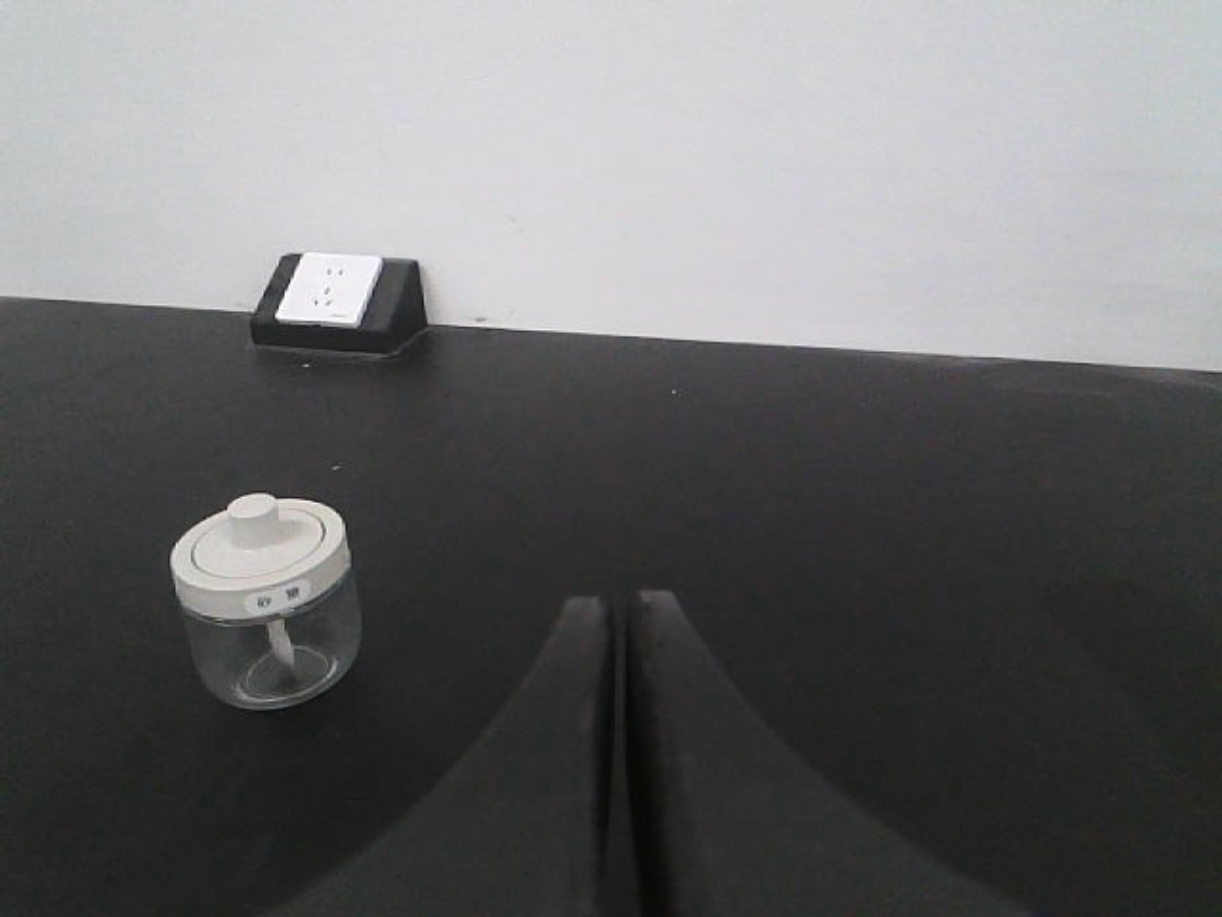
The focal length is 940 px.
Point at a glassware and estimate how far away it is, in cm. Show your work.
Location: (264, 602)
Endpoints: (244, 497), (296, 705)
Span in pixels = √((296 − 244)² + (705 − 497)²) = 214 px
Real span ≈ 10.6 cm
Depth = focal length × real span ÷ span in pixels = 940 × 10.6 ÷ 214 = 46.6 cm
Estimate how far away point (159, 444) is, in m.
0.74
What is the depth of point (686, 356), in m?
0.87
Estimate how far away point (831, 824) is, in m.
0.07
